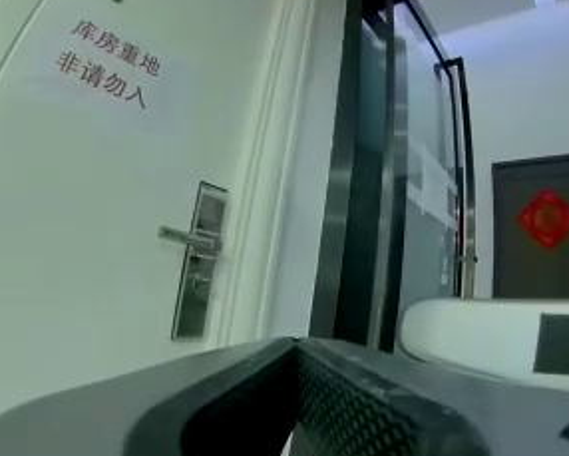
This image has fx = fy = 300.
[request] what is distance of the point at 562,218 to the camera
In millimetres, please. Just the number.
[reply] 2291
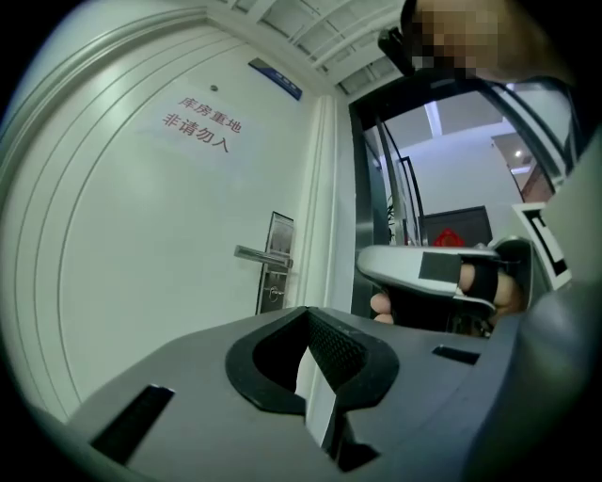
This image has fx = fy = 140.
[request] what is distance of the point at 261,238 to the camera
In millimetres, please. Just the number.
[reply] 331
